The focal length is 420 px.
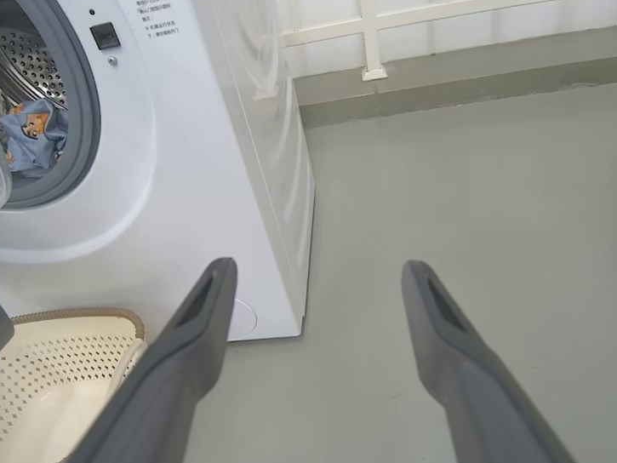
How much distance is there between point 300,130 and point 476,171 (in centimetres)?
37.2

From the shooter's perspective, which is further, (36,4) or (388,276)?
(388,276)

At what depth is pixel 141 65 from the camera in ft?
1.242

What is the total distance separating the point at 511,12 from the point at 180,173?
1.090 meters

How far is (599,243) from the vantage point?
663 mm

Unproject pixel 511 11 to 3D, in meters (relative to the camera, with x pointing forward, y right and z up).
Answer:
(1.094, 0.558, 0.603)

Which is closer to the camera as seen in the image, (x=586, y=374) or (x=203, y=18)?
(x=203, y=18)

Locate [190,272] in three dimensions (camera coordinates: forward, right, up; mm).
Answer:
(541, -151, -52)

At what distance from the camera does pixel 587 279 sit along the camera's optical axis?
62.1cm

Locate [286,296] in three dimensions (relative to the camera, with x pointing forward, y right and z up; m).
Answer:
(0.574, -0.030, -0.087)

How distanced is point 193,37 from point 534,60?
1005 millimetres

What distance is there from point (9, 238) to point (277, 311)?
0.362 metres

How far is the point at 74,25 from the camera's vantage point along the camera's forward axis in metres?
0.362

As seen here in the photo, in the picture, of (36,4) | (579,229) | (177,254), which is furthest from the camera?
(579,229)

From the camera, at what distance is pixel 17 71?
0.700 m

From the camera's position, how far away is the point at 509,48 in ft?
3.664

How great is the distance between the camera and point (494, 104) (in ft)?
3.406

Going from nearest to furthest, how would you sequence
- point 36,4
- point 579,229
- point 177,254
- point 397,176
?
point 36,4, point 177,254, point 579,229, point 397,176

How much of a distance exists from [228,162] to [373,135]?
0.674m

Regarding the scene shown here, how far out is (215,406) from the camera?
1.949 feet

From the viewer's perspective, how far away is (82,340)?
0.589m

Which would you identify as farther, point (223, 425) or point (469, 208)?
point (469, 208)

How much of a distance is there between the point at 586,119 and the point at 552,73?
179 mm
